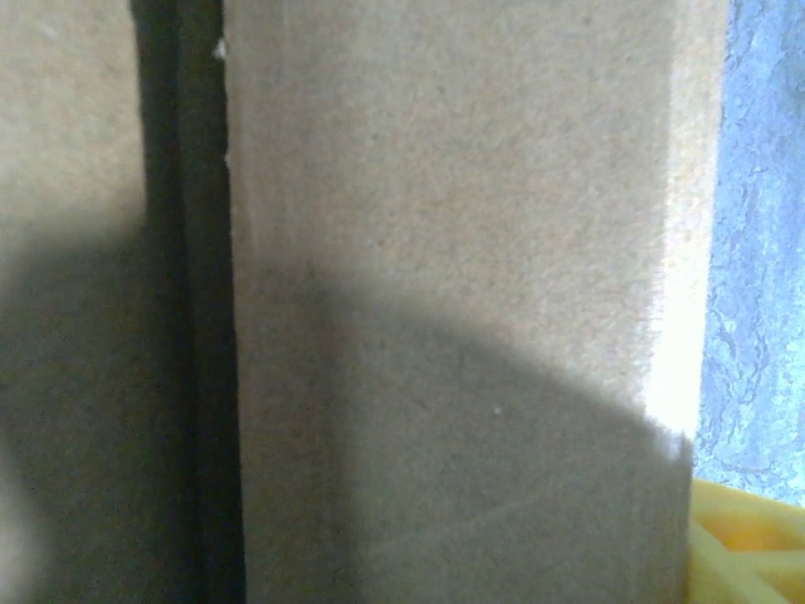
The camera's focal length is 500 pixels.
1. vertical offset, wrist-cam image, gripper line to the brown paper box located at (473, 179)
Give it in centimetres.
up: 6.2
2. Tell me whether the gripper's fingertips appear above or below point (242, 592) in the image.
above
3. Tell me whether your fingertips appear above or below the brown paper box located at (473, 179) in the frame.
below
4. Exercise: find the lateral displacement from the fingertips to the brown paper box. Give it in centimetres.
right: 0.5
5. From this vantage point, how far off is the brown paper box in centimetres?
4.7
